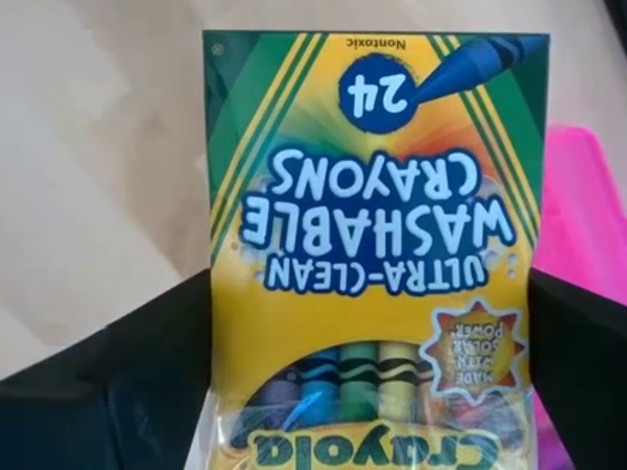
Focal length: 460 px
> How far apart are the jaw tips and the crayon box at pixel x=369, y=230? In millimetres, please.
About 27 millimetres straight-line.
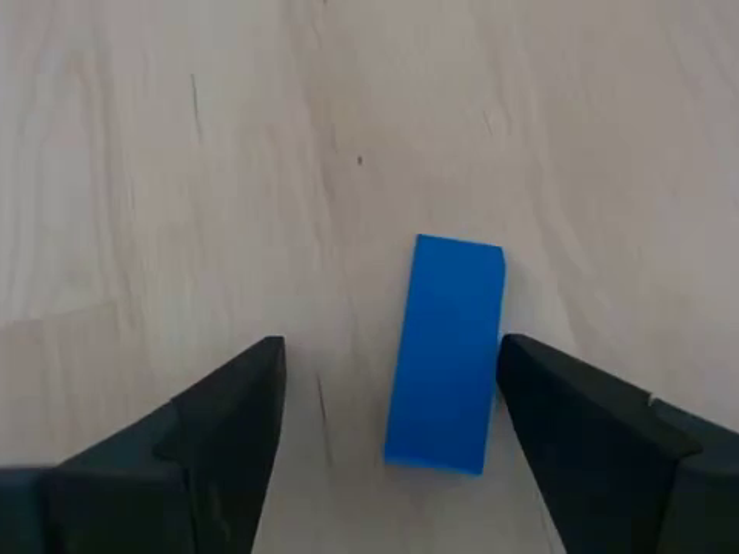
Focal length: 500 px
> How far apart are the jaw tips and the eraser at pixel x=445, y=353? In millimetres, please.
About 11 millimetres straight-line.
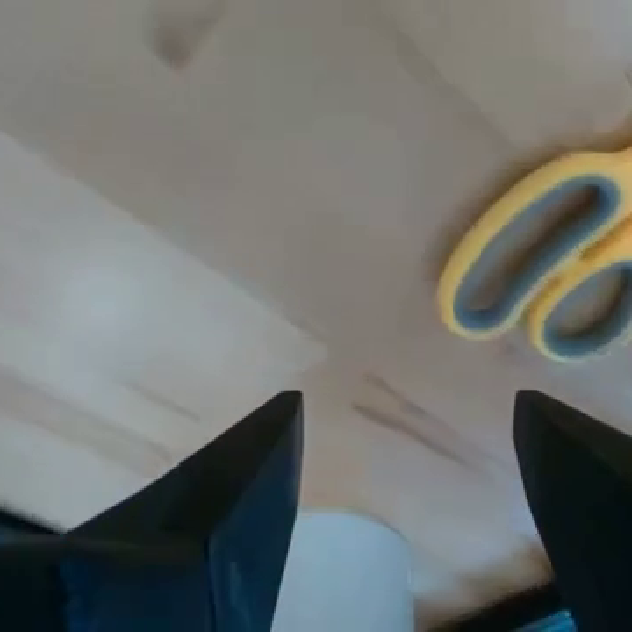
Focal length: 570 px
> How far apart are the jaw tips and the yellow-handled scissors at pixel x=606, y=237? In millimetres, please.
About 100 millimetres straight-line.
